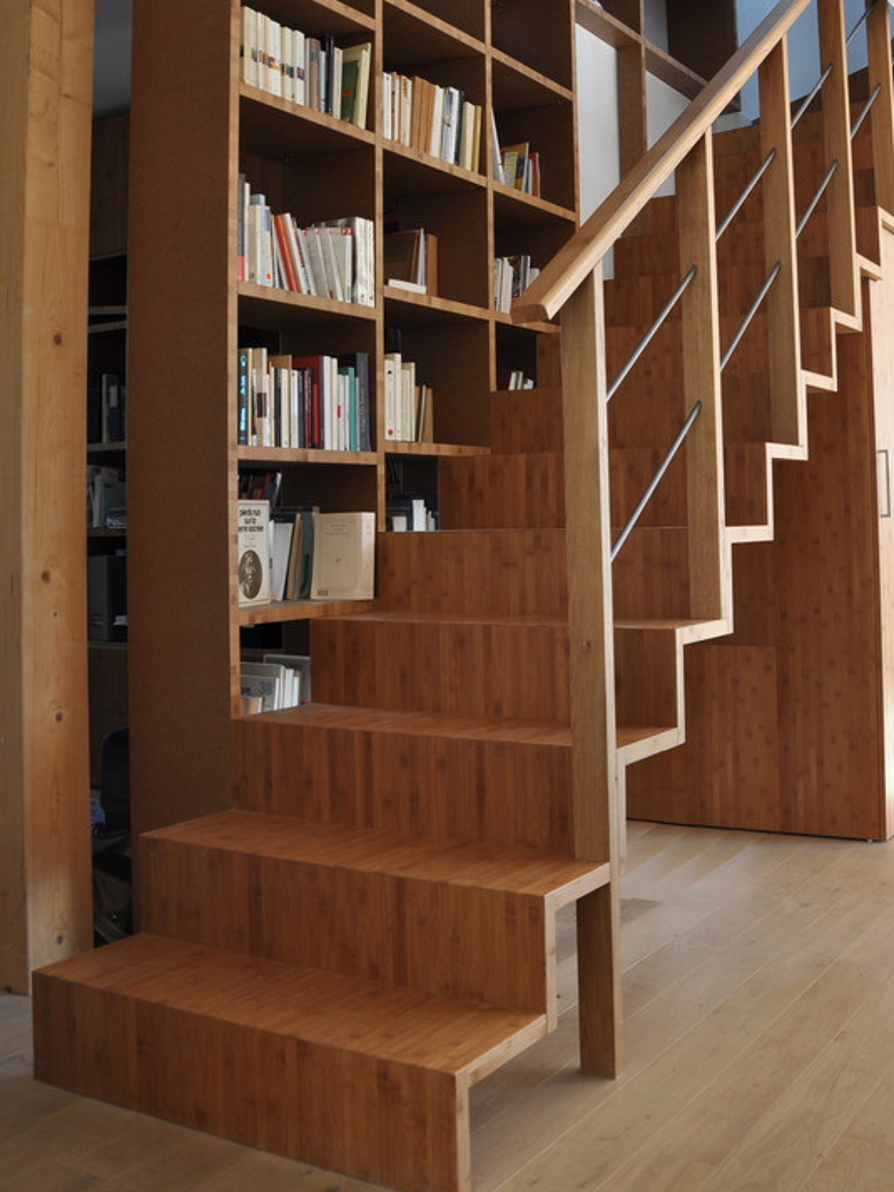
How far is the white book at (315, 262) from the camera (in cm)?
343.9
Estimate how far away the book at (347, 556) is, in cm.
339.6
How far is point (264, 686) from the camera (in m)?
3.312
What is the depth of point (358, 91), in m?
3.582
